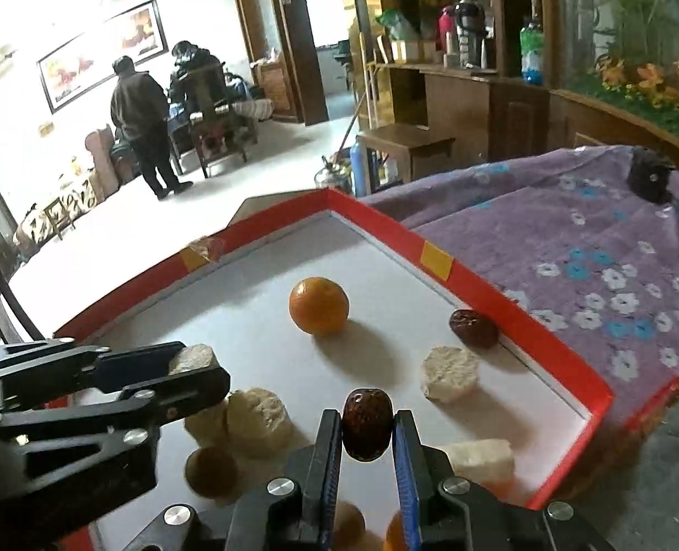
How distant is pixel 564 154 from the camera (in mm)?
378

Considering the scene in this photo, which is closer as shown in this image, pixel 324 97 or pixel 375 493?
pixel 375 493

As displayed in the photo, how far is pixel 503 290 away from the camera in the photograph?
8.54 inches

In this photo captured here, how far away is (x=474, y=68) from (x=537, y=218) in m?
1.401

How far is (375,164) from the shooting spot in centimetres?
153.8

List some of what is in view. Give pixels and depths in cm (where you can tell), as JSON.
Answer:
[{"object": "dark red date", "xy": [367, 425], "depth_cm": 10.7}, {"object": "partly hidden small orange fruit", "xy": [399, 547]}]

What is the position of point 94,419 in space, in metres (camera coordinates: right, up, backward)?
(-0.078, -0.040, -0.079)

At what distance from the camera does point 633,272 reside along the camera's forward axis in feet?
0.680

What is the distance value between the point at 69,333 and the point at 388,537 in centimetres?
25.2

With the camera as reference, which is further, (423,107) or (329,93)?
(329,93)

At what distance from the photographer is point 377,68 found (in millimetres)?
1700

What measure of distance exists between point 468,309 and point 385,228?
87 millimetres

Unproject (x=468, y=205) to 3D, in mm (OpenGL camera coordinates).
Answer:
(121, 70, -305)

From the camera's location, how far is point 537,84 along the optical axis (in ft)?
3.392

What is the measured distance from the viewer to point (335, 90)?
12.111 ft

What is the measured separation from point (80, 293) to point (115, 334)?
2254mm

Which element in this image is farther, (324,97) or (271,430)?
(324,97)

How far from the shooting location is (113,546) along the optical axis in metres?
0.097
